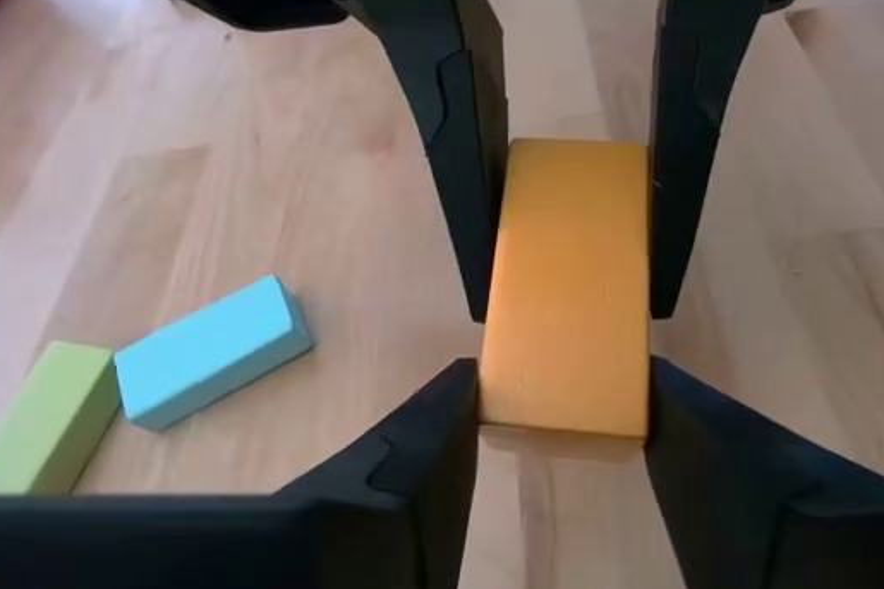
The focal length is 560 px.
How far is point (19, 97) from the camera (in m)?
0.320
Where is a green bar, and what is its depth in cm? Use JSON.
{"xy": [30, 430], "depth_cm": 18.0}
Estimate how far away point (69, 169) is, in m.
0.276
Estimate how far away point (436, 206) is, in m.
0.230
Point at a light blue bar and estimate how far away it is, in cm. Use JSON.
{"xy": [211, 352], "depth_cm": 18.7}
